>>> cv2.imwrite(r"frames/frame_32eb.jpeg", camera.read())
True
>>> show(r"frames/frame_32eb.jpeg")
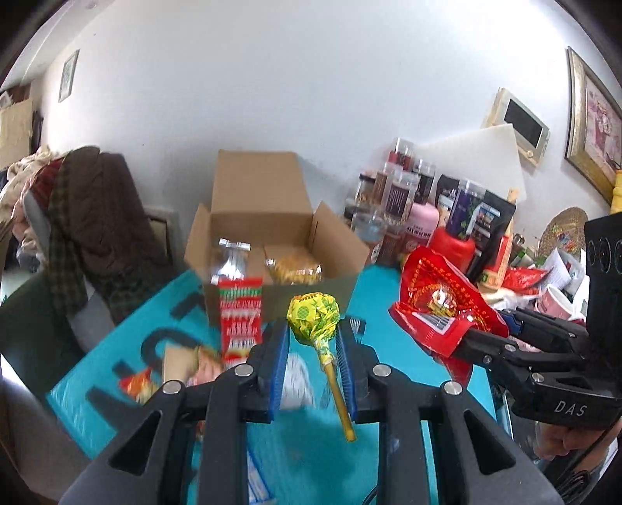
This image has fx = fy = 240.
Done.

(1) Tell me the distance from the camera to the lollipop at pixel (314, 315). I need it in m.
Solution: 0.110 metres
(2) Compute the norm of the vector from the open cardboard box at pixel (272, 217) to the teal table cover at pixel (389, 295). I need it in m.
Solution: 0.301 metres
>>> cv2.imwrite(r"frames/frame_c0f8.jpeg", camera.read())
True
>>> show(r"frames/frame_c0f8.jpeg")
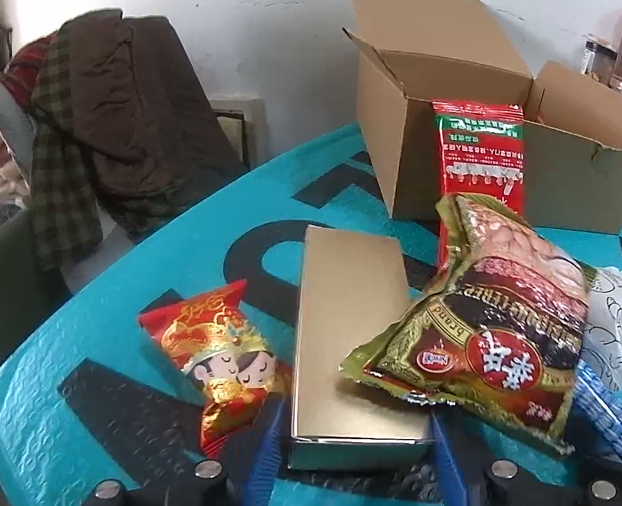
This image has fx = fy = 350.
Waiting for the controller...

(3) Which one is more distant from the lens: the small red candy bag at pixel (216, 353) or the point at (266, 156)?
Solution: the point at (266, 156)
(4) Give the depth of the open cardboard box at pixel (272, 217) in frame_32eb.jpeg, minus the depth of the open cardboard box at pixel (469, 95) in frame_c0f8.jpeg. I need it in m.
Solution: 0.131 metres
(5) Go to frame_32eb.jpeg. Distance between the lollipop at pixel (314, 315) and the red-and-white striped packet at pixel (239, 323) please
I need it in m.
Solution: 0.210 metres
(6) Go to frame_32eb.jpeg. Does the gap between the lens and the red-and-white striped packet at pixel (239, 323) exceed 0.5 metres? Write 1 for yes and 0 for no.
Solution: 0
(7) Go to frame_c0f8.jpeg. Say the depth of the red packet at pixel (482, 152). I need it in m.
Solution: 0.174 metres
